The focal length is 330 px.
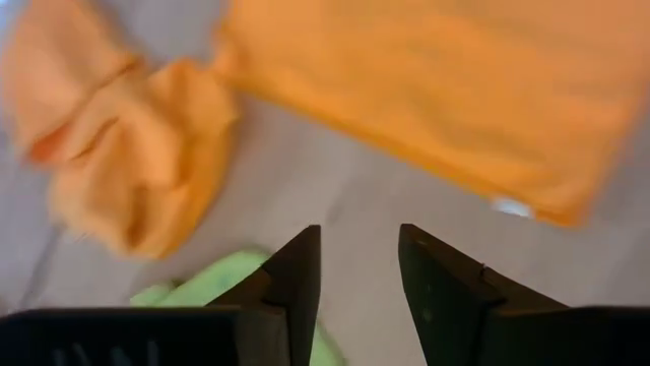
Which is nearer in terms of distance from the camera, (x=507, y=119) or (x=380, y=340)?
(x=507, y=119)

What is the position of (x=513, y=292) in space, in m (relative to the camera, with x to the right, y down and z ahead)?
(0.036, 0.020, 0.063)

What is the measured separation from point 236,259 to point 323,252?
7.5cm

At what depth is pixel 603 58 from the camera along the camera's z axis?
0.211m

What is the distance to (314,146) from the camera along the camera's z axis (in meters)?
0.259

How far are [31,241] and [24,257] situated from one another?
0.020 meters

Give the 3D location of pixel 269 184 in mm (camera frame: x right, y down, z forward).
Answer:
(-48, -2, 270)

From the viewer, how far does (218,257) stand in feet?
0.934

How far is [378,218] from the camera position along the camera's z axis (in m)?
0.250

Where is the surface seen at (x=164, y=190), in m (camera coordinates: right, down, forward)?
(-0.139, 0.004, 0.277)

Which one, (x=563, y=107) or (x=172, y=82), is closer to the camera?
(x=563, y=107)

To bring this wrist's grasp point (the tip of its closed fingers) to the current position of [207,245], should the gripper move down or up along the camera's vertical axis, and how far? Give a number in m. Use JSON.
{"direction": "down", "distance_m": 0.033}

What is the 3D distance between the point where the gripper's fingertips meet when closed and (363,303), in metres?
0.165

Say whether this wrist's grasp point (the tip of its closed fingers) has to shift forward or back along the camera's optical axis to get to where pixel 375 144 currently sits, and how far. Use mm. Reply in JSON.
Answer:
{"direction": "forward", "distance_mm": 138}

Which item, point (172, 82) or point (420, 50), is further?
point (172, 82)

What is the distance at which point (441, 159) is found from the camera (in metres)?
0.233

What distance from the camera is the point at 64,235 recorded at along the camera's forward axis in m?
0.323

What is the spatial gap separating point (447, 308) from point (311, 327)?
0.036 meters

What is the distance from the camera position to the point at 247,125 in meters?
0.272

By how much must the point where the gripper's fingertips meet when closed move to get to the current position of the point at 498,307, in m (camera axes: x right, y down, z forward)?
(0.020, 0.002, -0.053)

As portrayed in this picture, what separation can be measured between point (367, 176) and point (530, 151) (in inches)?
4.38

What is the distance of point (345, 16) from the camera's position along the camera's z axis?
0.246 m

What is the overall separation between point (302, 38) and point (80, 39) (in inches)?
7.86

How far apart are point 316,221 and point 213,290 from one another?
0.108 meters

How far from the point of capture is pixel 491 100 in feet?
0.729
